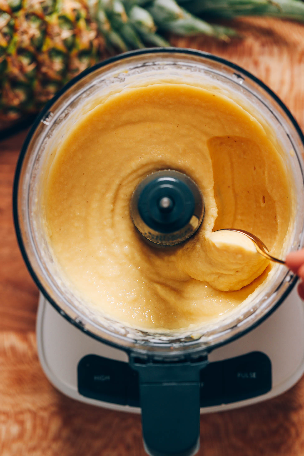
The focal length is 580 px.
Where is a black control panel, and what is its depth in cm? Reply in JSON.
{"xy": [211, 380], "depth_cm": 41.7}
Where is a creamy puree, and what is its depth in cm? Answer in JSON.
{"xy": [113, 184], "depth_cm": 39.4}
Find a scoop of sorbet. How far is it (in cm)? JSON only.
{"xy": [226, 261], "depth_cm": 36.4}
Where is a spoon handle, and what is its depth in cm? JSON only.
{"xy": [269, 256], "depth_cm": 34.6}
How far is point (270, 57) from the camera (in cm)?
45.1
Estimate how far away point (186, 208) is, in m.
0.37
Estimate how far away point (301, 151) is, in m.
0.36
